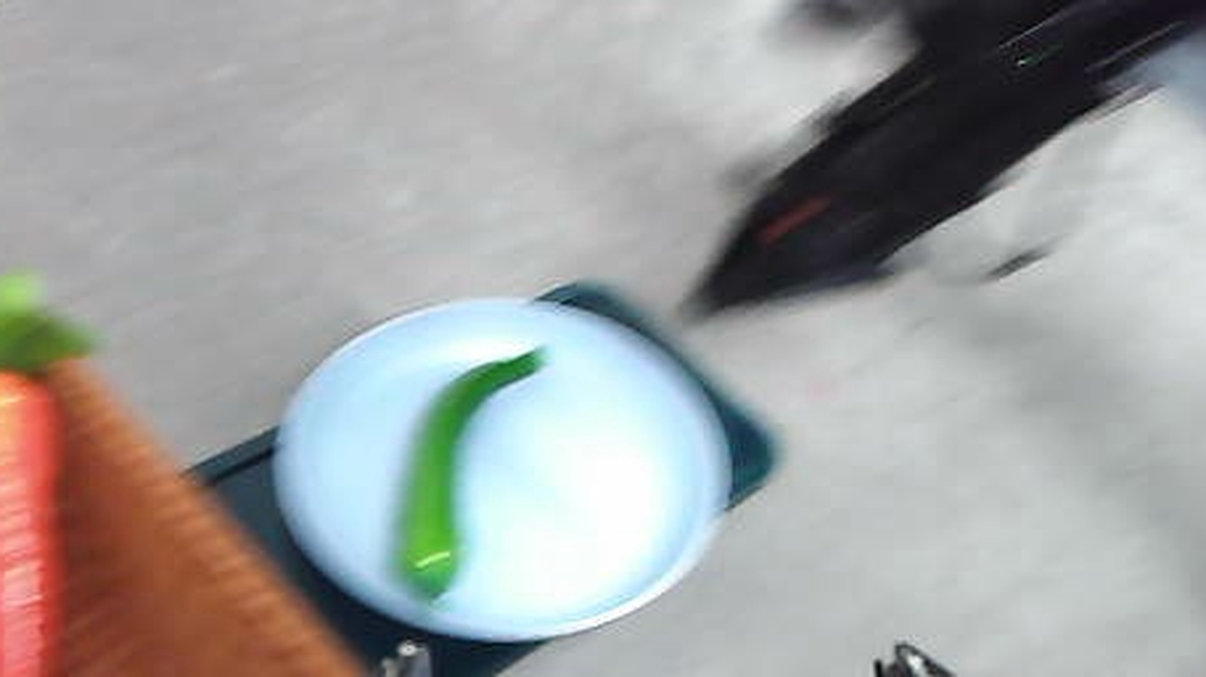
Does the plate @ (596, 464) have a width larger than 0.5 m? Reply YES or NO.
NO
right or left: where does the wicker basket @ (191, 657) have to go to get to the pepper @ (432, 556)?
Right
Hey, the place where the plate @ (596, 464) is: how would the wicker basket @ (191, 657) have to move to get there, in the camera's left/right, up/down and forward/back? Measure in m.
0.15 m to the right, then 0.07 m up, then 0.12 m forward
